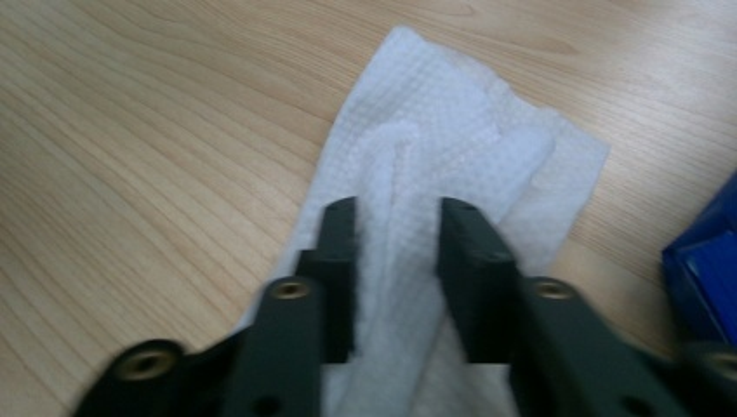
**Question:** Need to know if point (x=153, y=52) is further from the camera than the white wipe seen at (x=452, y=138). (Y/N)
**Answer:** Y.

